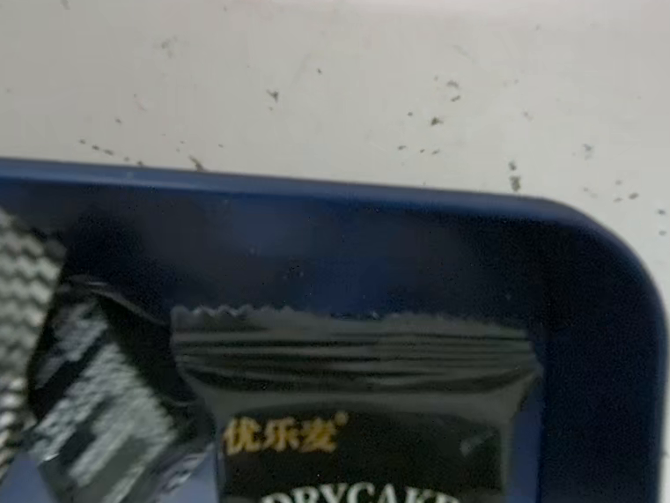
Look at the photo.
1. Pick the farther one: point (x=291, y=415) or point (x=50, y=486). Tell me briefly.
Point (x=50, y=486), by depth.
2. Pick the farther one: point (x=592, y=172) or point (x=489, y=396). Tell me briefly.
Point (x=592, y=172), by depth.
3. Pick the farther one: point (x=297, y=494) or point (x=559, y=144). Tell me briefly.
Point (x=559, y=144), by depth.
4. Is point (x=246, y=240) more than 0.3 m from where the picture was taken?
Nope.
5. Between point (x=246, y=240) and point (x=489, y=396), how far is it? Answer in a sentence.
I'd say 0.080 m.
